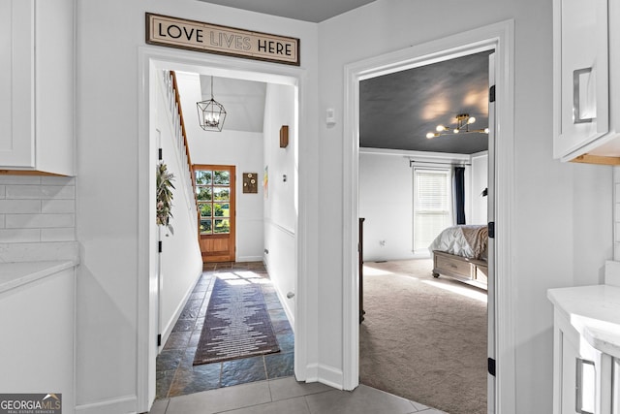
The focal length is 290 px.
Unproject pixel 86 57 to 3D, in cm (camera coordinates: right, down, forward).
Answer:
(-130, -87, 172)

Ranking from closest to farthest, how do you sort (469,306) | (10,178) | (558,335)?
(558,335) < (10,178) < (469,306)

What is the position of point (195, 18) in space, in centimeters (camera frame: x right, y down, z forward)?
(-74, -122, 191)

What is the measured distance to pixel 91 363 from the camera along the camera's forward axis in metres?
1.72

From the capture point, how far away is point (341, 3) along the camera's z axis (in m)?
1.95

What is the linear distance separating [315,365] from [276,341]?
0.68 m

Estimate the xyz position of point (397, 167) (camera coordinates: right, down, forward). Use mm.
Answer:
(2100, -952, 7051)

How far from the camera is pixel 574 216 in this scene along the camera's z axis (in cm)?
136

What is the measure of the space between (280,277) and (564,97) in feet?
11.3

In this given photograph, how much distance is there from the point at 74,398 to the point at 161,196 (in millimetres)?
1409

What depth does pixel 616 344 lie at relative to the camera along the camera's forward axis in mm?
698

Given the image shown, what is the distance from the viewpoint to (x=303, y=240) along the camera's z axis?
2.13m

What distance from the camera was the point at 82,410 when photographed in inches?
66.6

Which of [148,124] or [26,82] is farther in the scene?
[148,124]

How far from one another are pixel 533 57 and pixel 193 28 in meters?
1.94

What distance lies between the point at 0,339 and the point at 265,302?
2789 mm

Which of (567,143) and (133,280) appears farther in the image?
(133,280)

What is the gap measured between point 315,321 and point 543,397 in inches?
51.5

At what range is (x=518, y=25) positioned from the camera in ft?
4.82

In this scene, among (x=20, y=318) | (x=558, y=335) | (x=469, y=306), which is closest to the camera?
(x=558, y=335)

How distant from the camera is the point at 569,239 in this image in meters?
1.37

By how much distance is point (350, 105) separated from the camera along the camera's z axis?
2031 mm

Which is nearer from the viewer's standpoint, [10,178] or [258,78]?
[10,178]
